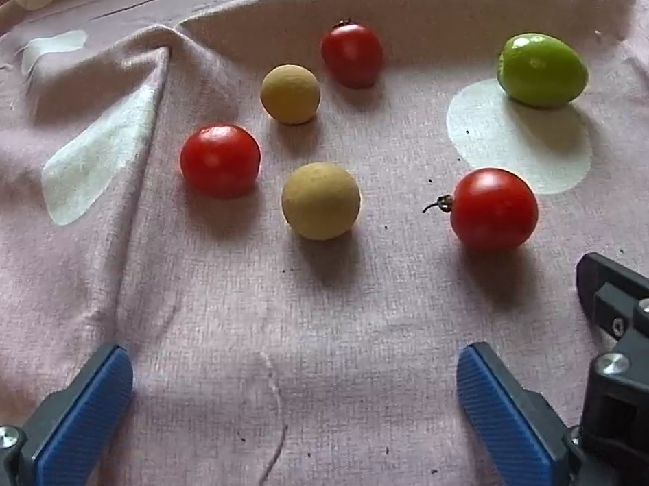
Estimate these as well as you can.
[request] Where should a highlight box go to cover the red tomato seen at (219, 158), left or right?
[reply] left
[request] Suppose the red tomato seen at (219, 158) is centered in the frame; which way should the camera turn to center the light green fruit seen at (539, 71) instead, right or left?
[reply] right
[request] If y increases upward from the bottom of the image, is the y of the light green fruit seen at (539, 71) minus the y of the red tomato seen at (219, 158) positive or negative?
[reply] positive
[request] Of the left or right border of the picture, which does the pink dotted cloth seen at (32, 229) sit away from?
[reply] right
